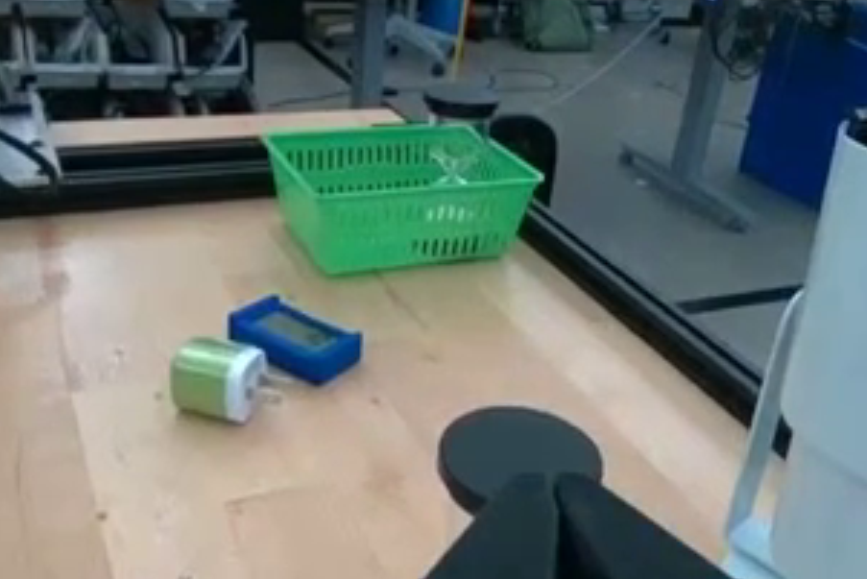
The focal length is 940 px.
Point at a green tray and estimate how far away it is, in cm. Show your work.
Pixel: (404, 197)
Opposite edges: (281, 205), (531, 190)
Apparent span = √((531 − 281)² + (205 − 190)²) = 250 px
Physical span ≈ 15.4 cm
Distance = focal length × physical span / apparent span = 940 × 15.4 / 250 = 57.9 cm
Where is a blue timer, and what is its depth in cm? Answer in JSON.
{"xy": [315, 349], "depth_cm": 45.9}
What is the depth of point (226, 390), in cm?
41.3
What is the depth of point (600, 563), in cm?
8.0
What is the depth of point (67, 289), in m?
0.52
